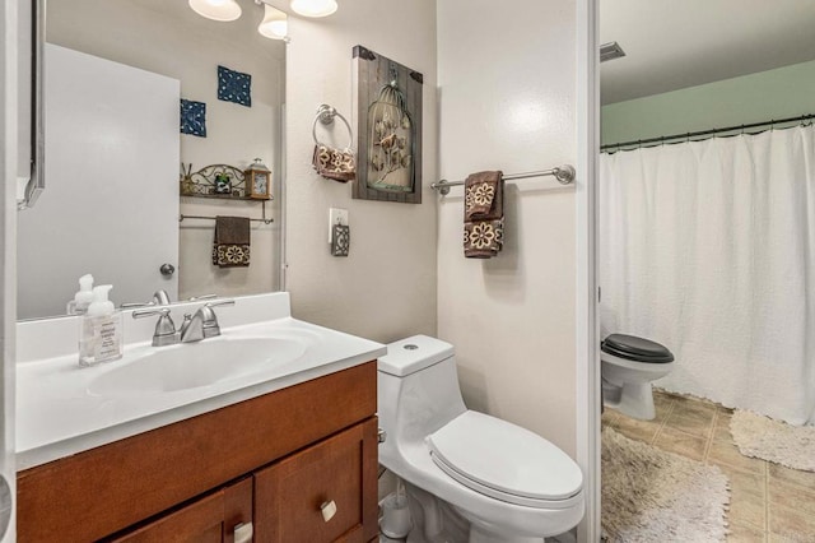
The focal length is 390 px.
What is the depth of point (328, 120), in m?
1.37
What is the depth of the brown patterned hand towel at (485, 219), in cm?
155.4
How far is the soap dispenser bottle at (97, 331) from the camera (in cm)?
83.4
